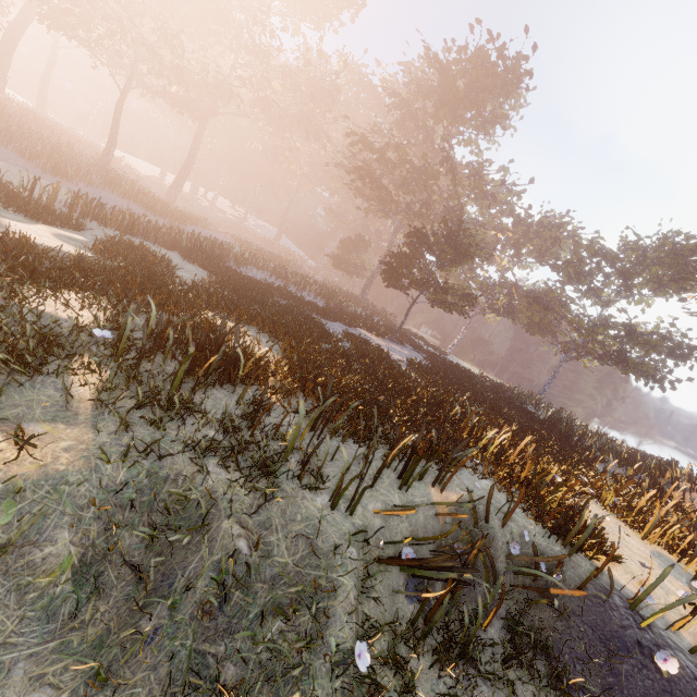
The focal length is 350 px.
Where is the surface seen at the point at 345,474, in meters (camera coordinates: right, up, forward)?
(-0.04, -2.05, 5.68)

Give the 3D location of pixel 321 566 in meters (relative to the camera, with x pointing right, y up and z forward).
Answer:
(-0.30, -2.45, 3.91)

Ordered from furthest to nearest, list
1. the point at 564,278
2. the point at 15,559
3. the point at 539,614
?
the point at 564,278, the point at 539,614, the point at 15,559

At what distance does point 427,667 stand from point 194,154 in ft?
173

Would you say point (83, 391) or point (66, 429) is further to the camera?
point (83, 391)

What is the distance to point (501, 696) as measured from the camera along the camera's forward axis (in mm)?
4570

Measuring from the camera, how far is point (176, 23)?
3366cm

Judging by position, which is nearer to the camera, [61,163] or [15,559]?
[15,559]

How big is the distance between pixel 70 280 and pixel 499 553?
994 cm

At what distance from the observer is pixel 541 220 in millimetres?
40125

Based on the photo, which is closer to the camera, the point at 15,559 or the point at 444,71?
the point at 15,559

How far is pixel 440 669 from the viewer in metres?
4.38

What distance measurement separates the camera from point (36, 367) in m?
4.50

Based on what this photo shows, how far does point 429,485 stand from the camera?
262 inches

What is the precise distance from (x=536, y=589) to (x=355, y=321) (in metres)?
18.7

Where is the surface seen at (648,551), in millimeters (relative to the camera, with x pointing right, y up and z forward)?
(7654, -5182, 8891)

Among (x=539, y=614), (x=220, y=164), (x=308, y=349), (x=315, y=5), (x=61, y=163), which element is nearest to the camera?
(x=539, y=614)

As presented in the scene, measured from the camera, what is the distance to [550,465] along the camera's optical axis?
10984 mm

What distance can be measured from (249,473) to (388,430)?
15.1ft

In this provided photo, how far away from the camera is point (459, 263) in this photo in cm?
2152

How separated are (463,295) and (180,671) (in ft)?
75.3

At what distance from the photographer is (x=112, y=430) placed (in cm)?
420

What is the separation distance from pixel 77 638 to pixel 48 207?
1515cm
